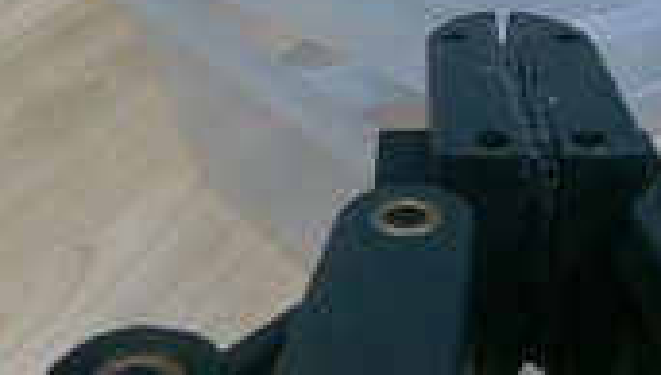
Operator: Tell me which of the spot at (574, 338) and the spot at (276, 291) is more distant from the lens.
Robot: the spot at (276, 291)
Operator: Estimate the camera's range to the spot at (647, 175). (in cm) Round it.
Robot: 8 cm
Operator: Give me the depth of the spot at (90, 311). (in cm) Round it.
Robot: 27 cm
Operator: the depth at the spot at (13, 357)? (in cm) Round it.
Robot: 27 cm
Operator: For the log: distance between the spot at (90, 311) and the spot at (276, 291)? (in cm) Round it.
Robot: 6 cm
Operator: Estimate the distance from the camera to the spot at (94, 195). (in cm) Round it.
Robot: 30 cm
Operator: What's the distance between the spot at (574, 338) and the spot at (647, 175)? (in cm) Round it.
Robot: 2 cm
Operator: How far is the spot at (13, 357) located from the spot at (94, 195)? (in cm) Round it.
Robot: 6 cm
